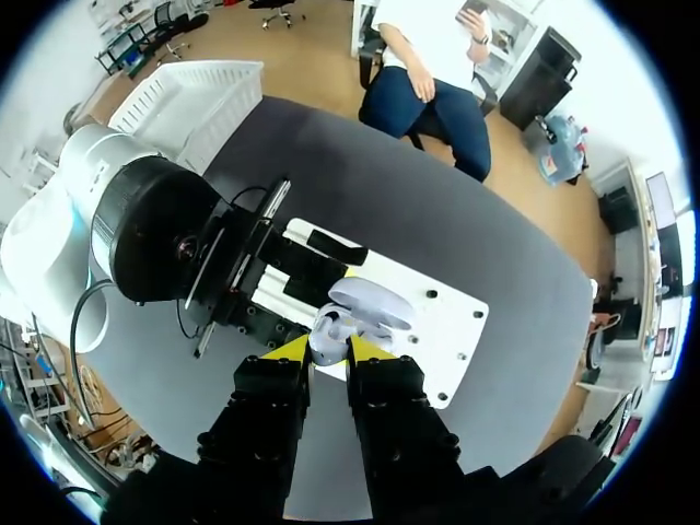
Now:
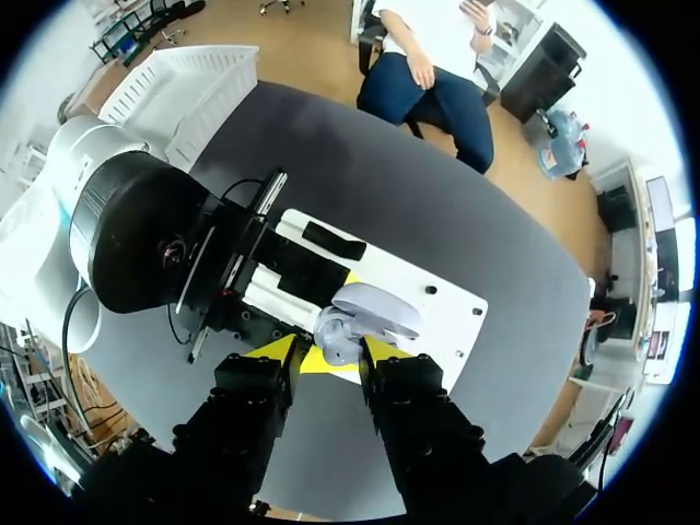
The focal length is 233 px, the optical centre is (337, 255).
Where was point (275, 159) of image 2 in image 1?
[279, 169]
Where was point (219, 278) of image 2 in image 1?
[227, 275]
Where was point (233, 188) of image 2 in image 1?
[240, 195]
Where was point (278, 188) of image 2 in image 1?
[282, 195]
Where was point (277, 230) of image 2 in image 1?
[283, 235]
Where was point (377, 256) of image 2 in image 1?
[379, 262]
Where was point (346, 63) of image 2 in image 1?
[347, 78]
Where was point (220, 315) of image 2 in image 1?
[226, 310]
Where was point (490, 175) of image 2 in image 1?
[489, 183]
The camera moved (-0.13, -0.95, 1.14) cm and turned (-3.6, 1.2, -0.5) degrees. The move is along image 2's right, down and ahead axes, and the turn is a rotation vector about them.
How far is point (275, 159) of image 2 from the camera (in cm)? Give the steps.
Match in image 1: (279, 169)
Lens distortion: too large to triangulate
Depth ≈ 28.8 cm
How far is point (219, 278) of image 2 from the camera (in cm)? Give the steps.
Match in image 1: (227, 275)
Lens distortion: too large to triangulate
Depth ≈ 11.1 cm
